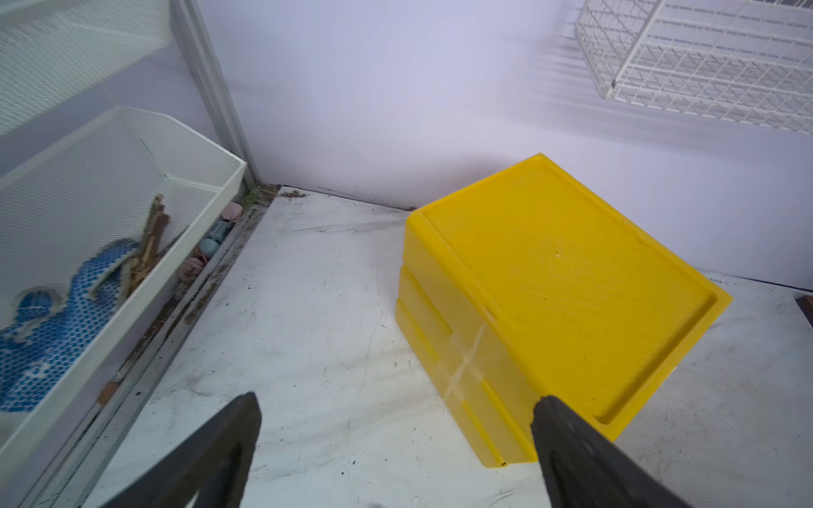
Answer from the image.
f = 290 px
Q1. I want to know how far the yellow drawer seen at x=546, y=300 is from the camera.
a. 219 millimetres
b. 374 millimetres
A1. a

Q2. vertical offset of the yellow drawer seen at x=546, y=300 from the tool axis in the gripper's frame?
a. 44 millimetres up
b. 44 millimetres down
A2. b

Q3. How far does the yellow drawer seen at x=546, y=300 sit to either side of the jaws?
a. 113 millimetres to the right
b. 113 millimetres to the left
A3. a

